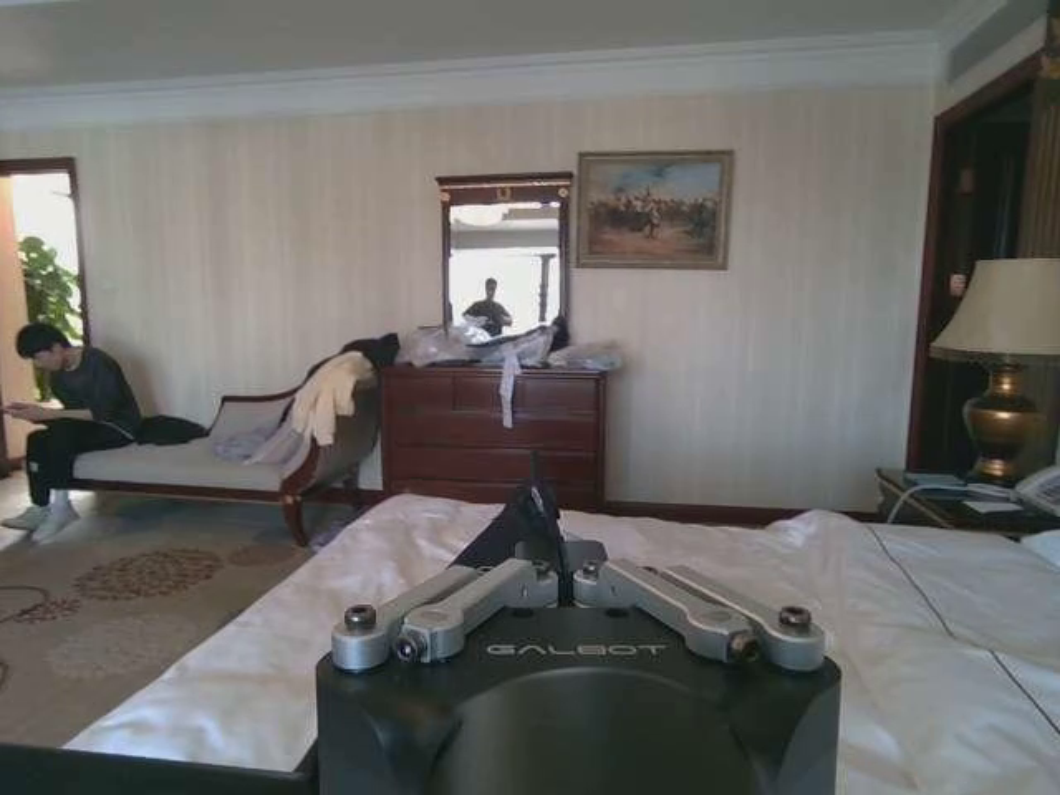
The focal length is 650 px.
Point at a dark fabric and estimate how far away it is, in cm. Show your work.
Pixel: (96, 388)
Edge pixels: (90, 410), (111, 358)
Apparent size = sqrt((111 - 90)^2 + (410 - 358)^2) = 56 px
Actual size: about 30.9 cm
Depth = focal length * actual size / apparent size = 650 * 30.9 / 56 = 358.7 cm
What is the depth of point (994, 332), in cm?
200.9
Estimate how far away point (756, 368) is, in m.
3.520
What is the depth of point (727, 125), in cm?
337.6
